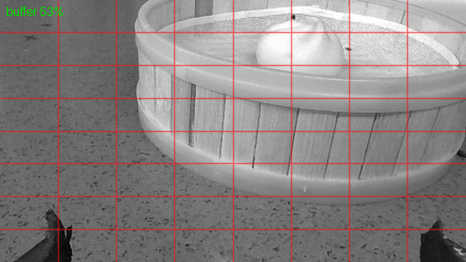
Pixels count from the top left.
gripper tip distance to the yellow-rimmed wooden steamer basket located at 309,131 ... 10.5 cm
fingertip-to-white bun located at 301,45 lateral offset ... right by 5.3 cm
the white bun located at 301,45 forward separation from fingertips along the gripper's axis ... 18.7 cm
